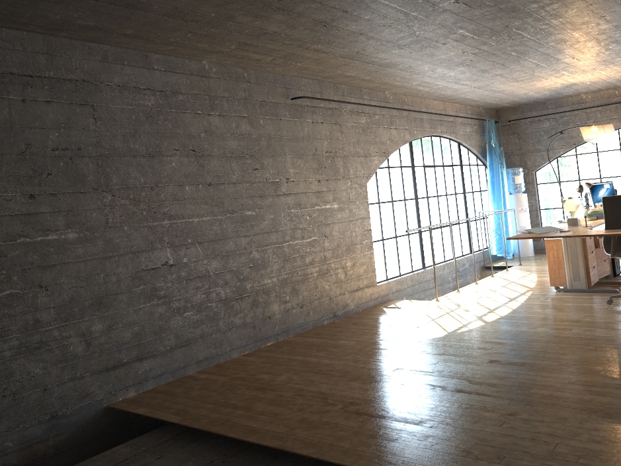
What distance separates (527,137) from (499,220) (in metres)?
1.67

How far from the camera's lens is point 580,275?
6299mm

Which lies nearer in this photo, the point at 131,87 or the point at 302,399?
the point at 302,399

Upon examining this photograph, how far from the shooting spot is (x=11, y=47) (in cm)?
361

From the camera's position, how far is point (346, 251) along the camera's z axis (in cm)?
636

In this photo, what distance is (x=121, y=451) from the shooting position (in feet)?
11.4

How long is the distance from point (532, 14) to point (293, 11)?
195 cm

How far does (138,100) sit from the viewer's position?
14.2 feet

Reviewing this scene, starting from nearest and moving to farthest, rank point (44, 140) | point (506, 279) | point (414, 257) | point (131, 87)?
point (44, 140), point (131, 87), point (506, 279), point (414, 257)

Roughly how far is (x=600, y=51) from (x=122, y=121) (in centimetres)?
493

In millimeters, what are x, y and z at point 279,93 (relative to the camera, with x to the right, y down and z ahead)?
(-305, -1366, 5605)

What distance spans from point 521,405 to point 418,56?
3362mm

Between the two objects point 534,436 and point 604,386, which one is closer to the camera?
point 534,436

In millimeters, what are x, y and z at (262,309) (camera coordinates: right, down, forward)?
(-431, 675, 5307)

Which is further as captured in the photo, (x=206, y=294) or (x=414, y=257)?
(x=414, y=257)

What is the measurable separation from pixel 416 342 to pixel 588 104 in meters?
6.23

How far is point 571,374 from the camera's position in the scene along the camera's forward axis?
3777mm

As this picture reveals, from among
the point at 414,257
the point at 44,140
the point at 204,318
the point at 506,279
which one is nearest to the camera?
the point at 44,140

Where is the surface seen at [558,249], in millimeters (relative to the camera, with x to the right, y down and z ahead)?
(2708, 172, 6440)

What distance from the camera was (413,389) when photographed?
3.79m

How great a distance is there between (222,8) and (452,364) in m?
2.89

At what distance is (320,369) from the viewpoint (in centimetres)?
444

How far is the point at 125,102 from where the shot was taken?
4256mm
